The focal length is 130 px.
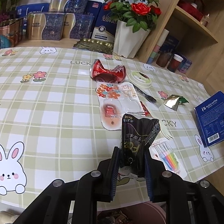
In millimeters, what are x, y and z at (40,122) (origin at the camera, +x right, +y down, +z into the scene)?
(-143, 19, 223)

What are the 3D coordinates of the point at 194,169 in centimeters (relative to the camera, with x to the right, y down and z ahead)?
(19.4, 14.0, 23.7)

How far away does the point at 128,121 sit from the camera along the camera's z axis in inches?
6.01

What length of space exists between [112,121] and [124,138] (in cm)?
13.3

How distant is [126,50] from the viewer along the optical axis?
595 mm

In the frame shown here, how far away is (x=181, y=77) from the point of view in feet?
2.119

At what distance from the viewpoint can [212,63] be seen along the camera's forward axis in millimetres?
632

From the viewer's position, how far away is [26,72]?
0.310m

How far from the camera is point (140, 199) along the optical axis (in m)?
0.172

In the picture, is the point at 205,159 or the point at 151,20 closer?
the point at 205,159

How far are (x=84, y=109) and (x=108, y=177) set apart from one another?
0.713 ft

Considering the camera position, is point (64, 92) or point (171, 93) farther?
point (171, 93)

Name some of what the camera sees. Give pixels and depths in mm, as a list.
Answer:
- marker-pen pack (165, 157): 236 mm
- crushed red soda can (108, 71): 329 mm
- dark reddish waste bin (131, 223): 390 mm
- black plastic fork (144, 94): 376 mm
- checked bunny tablecloth (38, 103): 251 mm
- round paper lid (141, 78): 416 mm

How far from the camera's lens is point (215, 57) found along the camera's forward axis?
593 millimetres

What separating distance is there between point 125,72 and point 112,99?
0.100 meters

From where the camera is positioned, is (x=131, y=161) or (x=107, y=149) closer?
(x=131, y=161)

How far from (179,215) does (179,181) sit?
0.026 metres

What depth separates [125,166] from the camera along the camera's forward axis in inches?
4.53
